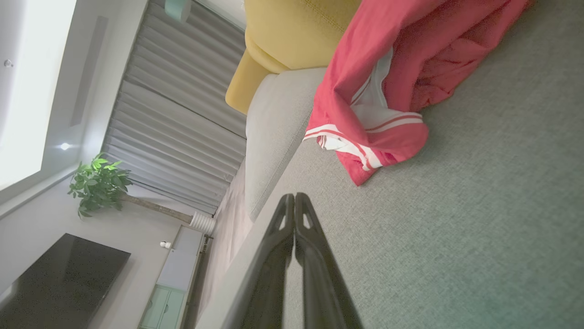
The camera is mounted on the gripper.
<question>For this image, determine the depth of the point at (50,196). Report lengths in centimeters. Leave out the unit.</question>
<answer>279.4</answer>
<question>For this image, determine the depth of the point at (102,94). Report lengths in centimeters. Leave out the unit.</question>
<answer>319.0</answer>
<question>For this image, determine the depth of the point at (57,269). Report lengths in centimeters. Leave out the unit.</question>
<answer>208.2</answer>
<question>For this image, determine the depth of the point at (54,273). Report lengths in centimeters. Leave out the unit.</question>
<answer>203.6</answer>
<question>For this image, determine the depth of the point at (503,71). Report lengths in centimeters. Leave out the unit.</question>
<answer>14.6</answer>
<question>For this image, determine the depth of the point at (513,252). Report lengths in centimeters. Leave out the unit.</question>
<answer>11.1</answer>
